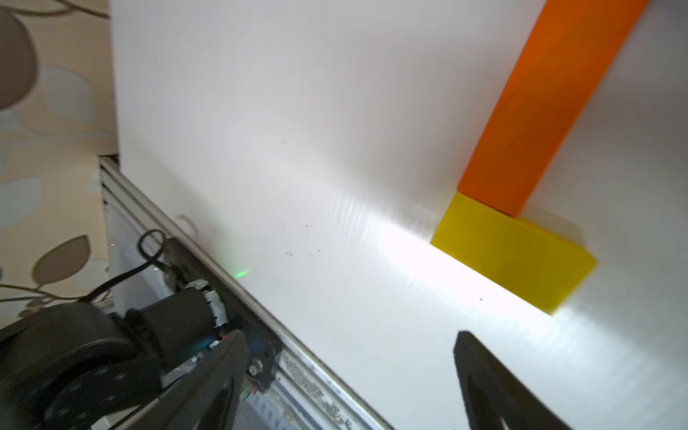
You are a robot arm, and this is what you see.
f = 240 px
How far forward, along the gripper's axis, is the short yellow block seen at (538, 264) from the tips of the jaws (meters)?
0.019 m
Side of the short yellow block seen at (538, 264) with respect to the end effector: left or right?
Right
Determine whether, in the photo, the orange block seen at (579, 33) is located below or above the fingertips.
Above
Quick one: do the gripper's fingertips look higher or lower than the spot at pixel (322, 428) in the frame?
Higher
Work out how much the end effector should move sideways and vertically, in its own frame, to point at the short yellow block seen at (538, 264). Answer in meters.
0.080 m right / 0.025 m up
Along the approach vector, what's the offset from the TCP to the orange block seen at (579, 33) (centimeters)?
3.9 cm
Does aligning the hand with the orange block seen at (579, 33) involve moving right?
Yes
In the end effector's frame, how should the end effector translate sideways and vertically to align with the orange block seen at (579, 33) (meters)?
0.081 m right / 0.103 m up
